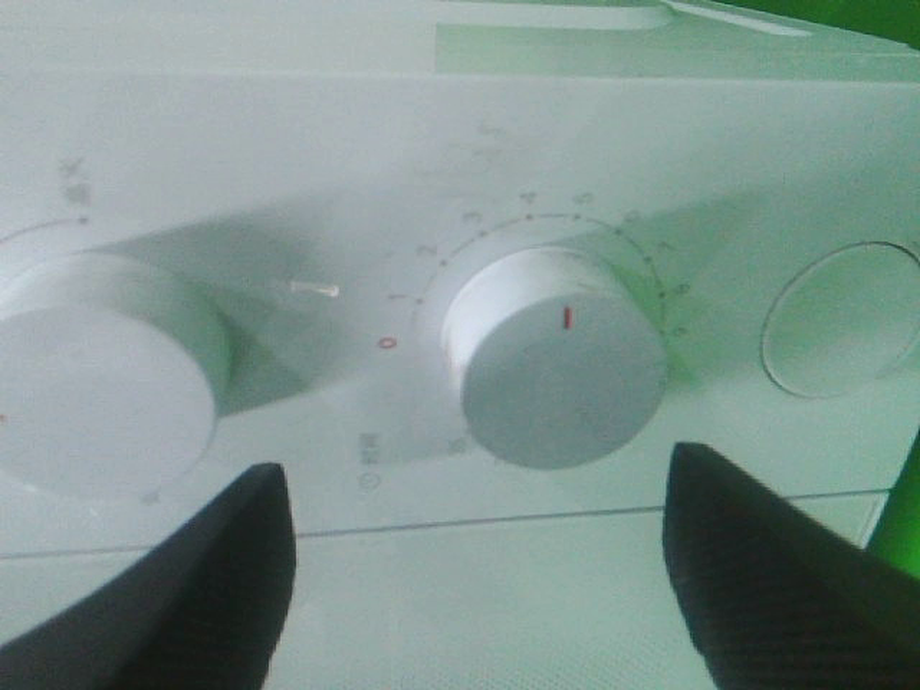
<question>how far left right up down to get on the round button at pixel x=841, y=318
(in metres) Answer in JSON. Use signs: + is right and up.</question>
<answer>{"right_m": 0.073, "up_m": 0.022}</answer>
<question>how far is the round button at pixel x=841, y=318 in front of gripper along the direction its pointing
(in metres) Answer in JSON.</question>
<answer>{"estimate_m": 0.027}</answer>
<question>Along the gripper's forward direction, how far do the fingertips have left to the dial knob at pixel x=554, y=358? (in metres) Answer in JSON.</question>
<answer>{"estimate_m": 0.007}</answer>
